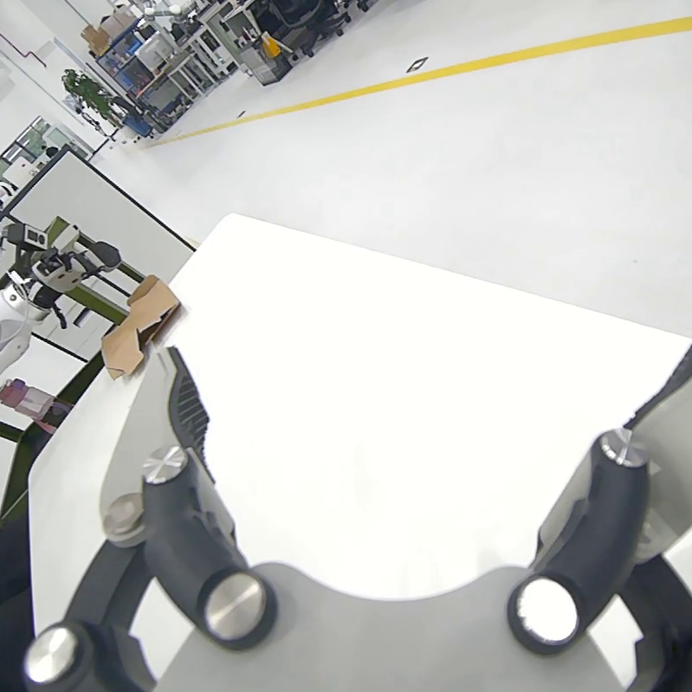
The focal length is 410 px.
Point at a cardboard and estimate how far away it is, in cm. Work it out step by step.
Location: (154, 303)
Edge pixels: (108, 371), (165, 284)
Apparent size = sqrt((165 - 108)^2 + (371 - 284)^2) = 104 px
Physical size ≈ 16.8 cm
Distance = focal length * physical size / apparent size = 410 * 16.8 / 104 = 66.2 cm
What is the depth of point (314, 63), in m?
3.556
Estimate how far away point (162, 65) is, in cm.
461.9
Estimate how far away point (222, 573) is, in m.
0.063
